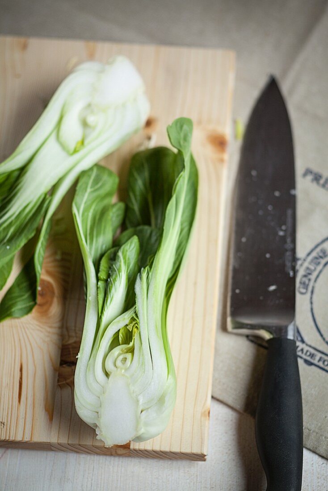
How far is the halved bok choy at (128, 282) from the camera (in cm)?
59.9
